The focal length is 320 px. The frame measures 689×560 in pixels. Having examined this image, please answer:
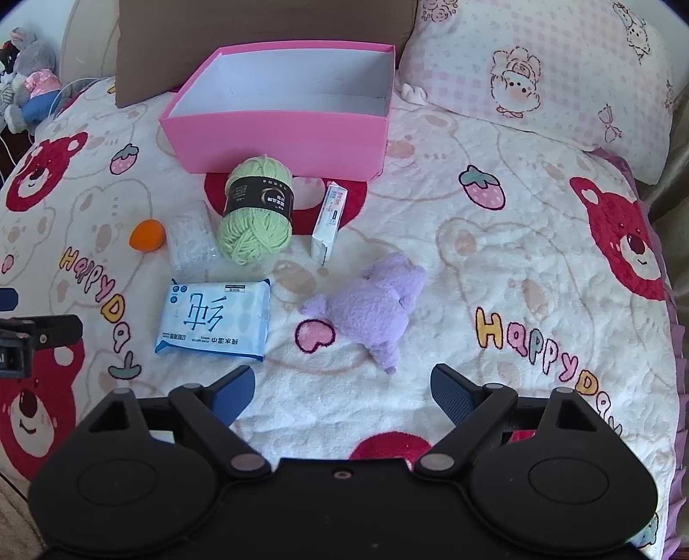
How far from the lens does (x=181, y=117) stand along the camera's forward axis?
304 millimetres

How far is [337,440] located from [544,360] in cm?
23.9

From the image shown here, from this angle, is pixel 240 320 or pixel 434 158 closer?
pixel 240 320

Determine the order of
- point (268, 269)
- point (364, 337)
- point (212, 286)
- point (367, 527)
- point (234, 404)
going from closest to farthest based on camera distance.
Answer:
point (367, 527) < point (234, 404) < point (364, 337) < point (212, 286) < point (268, 269)

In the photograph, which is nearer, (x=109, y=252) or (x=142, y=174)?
(x=109, y=252)

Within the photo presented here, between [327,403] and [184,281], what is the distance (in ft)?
0.69

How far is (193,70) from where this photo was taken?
0.46 metres

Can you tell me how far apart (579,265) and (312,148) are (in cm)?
37.7

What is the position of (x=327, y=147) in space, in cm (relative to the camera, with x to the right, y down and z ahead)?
(-1.6, -17.4, 34.3)

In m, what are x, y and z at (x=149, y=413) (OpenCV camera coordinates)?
(-0.059, 0.035, 0.081)

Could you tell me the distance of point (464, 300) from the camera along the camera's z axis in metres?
0.32

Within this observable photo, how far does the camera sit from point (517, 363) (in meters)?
0.30

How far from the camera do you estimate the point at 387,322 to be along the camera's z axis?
28.3cm

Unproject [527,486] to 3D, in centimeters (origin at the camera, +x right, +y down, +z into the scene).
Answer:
(3.5, 3.5, 4.5)

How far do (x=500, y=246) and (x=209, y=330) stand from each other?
13.45 inches

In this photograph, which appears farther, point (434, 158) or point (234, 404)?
point (434, 158)

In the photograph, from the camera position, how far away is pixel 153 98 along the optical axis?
49.1 cm

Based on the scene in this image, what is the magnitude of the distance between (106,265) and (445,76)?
57.7cm

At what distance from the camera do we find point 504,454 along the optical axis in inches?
2.19

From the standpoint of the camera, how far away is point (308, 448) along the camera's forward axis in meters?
0.27

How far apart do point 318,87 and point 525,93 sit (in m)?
0.35

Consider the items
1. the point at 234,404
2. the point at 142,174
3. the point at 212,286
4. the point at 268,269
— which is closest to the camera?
the point at 234,404

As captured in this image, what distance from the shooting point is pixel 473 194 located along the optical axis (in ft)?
1.27
